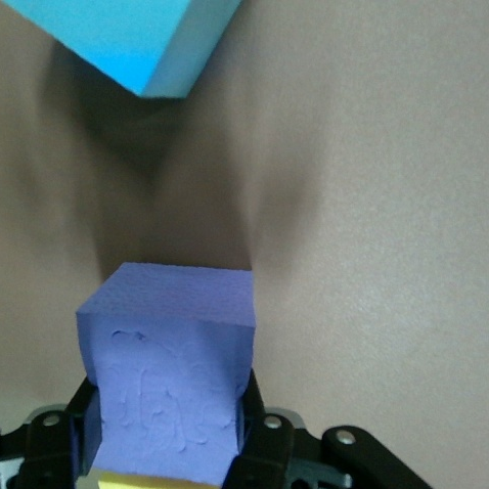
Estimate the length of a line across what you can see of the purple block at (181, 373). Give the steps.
Actual size ≈ 5.4 cm
Edges: (85, 366), (248, 379)
Size in pixels = √((248 − 85)² + (379 − 366)²) = 164 px
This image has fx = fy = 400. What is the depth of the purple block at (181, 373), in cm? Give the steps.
Depth = focal length × actual size ÷ size in pixels = 400 × 5.4 ÷ 164 = 13.2 cm
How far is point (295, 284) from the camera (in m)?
0.177
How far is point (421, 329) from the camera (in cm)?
17.2
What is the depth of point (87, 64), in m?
0.158
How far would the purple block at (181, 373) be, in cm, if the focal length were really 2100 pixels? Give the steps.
Depth = focal length × actual size ÷ size in pixels = 2100 × 5.4 ÷ 164 = 69.1 cm
